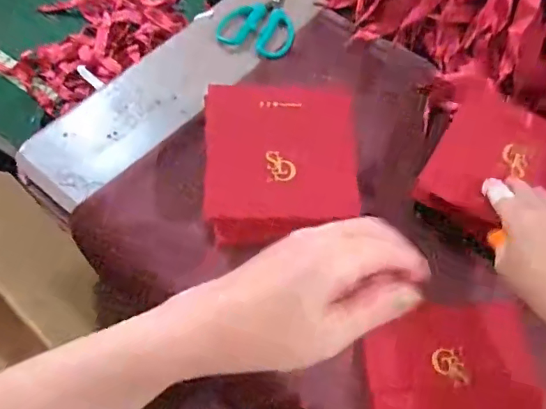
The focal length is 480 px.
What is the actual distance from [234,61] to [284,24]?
0.084m

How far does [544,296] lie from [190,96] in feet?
1.323

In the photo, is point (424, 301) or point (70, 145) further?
point (70, 145)

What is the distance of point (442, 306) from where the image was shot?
16.18 inches

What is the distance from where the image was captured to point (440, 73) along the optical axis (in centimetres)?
53.8

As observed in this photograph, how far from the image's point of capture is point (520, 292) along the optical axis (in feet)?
1.237

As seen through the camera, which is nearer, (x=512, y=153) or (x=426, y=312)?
(x=426, y=312)

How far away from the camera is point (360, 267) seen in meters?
0.252

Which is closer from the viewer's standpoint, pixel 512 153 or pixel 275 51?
pixel 512 153

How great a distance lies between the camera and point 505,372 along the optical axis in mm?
375

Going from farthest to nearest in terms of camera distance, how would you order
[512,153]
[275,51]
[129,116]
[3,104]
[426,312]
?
[3,104] > [275,51] > [129,116] > [512,153] > [426,312]

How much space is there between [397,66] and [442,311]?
0.287 meters

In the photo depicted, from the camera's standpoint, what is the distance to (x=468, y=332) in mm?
397

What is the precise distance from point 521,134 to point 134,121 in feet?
1.333

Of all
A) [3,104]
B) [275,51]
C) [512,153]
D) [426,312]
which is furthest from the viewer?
[3,104]

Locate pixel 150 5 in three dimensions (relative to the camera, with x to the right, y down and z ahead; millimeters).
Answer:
(-242, -396, 945)

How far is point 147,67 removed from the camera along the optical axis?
551 millimetres

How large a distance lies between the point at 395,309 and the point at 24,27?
3.752 ft

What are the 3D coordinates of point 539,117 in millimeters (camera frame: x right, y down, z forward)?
(274, -90, 483)

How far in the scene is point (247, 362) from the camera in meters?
0.249

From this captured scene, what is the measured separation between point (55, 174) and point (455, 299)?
1.303 ft

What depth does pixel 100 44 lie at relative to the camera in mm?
888

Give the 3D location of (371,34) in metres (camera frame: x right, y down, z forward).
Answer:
(0.118, -0.205, 0.566)
